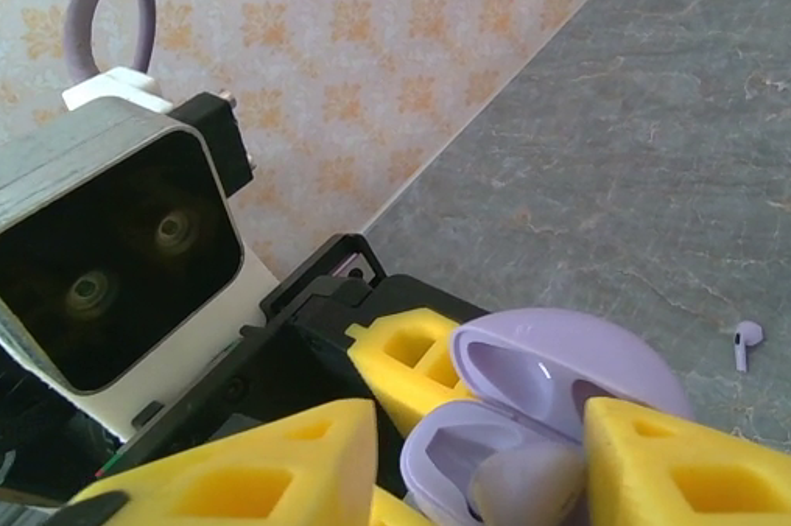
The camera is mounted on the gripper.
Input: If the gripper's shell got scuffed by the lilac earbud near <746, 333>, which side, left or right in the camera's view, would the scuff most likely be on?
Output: right
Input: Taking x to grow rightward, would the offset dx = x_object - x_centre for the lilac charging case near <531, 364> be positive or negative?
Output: positive
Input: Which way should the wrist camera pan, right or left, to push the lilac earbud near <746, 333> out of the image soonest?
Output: left
